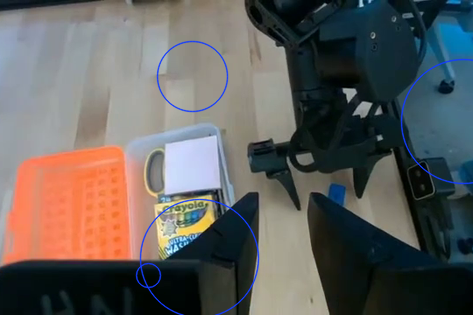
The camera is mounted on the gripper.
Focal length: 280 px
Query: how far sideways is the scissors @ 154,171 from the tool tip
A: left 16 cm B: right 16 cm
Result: A
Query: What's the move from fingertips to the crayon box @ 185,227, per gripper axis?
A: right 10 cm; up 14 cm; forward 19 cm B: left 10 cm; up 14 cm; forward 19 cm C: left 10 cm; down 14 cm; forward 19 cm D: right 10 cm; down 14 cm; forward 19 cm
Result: C
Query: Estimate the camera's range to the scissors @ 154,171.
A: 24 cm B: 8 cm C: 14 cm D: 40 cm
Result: D
